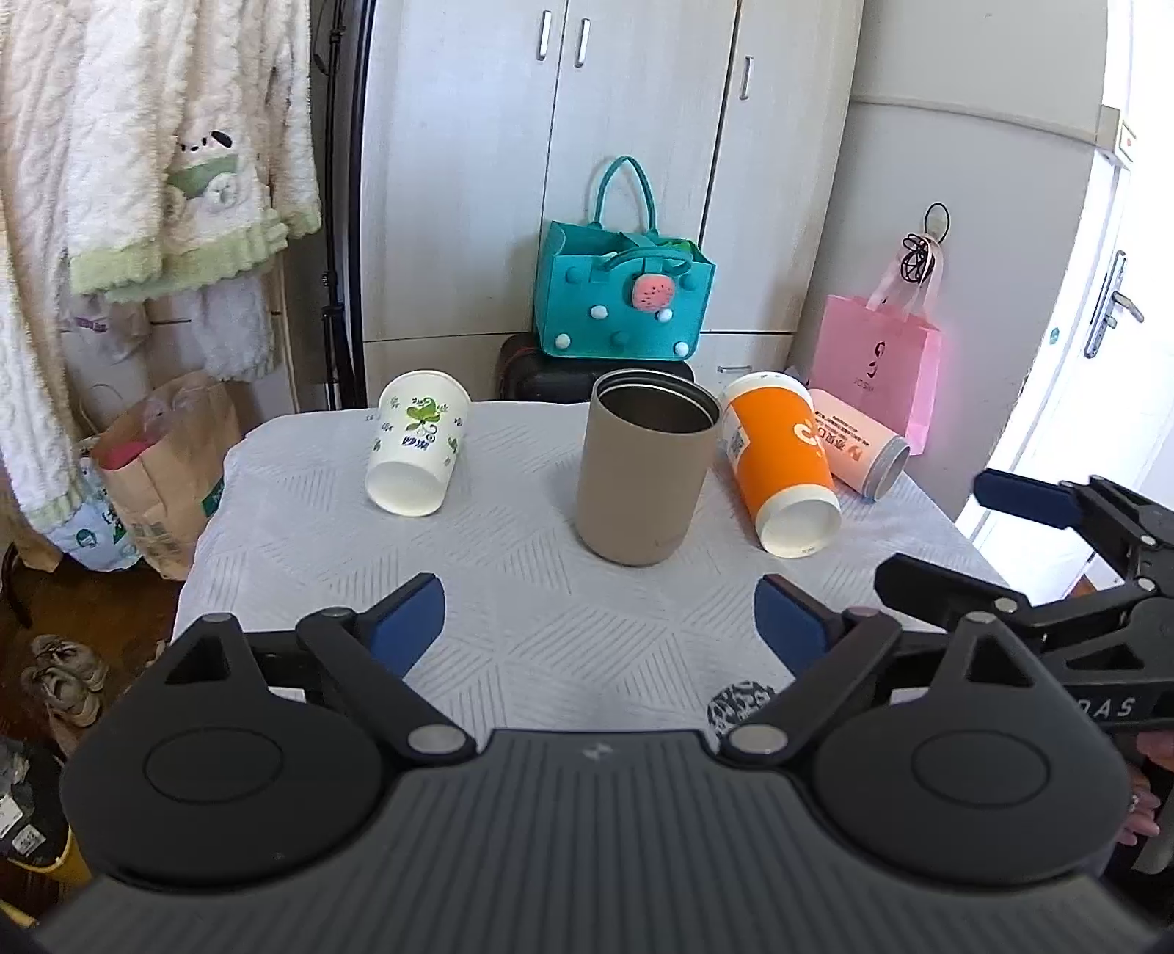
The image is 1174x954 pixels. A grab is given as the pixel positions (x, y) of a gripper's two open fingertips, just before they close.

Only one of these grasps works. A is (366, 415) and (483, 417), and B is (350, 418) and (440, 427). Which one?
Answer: A

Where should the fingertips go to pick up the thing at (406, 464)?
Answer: [[360, 438], [474, 445]]

